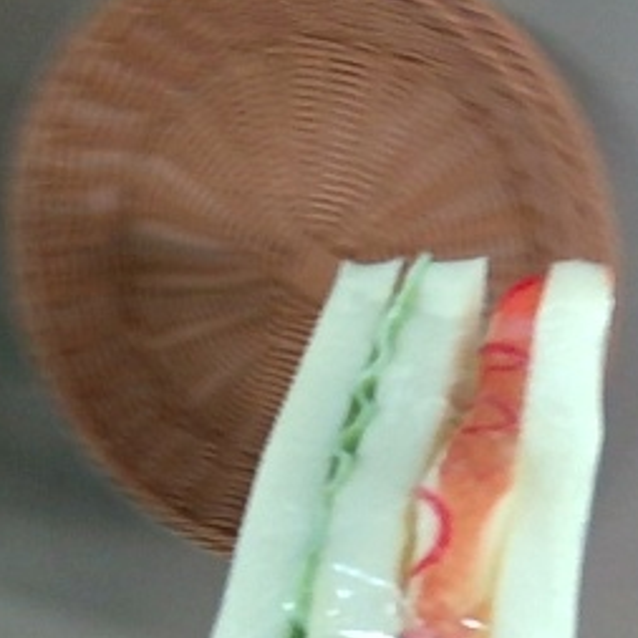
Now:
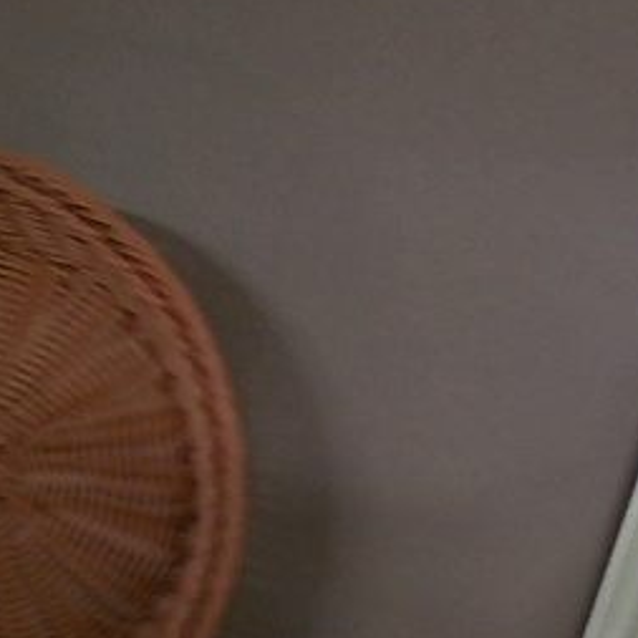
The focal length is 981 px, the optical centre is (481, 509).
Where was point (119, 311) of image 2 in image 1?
[466, 105]
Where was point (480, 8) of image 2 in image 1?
out of view
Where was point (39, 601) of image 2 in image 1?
hidden
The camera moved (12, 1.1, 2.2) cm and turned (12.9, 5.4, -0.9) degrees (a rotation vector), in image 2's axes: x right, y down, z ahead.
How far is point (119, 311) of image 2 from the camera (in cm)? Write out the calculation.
Same point in image 1: (466, 105)
Lens distortion: small
Without the rotation = (466, 105) rotated by (-12.9, -5.4, 0.9) degrees = (381, 343)
Disparity in x = 381 - 119 = 262 px
Pixels from centre = 381 - 481 = -100 px
Depth = (focal length · move right - pixels from centre · move ahead) / disparity = (981 · 12 - (-100) · 2.2) / 262 = (11772 - (-220)) / 262 = 11992 / 262 = 45.8 cm
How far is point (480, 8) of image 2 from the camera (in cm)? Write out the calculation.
Same point in image 1: out of view, so can't triangulate
Estimated depth ≈ 44.3 cm
